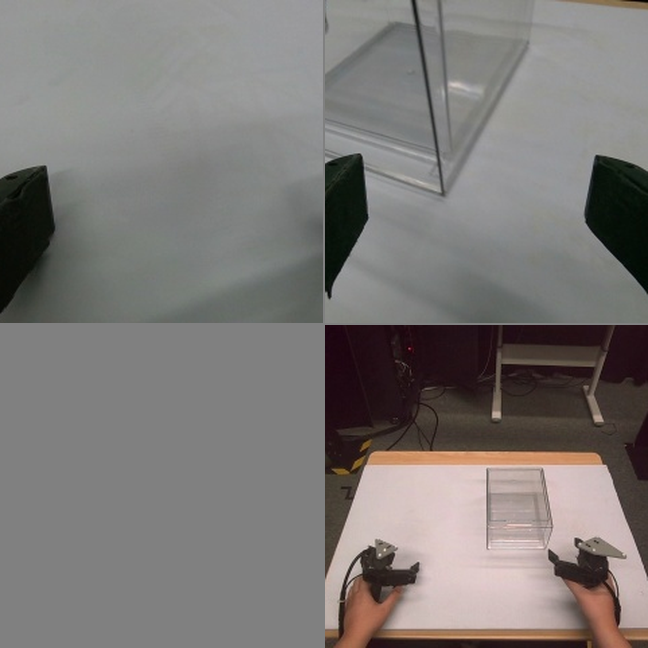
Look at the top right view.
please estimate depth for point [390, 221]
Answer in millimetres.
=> 156 mm.
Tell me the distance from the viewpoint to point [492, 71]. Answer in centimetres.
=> Close to 18.9 cm.
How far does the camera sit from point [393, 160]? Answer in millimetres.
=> 185 mm.
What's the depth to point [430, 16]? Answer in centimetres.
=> Around 9.8 cm.
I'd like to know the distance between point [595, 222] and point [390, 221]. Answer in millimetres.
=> Just about 106 mm.
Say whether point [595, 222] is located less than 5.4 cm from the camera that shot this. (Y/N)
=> N
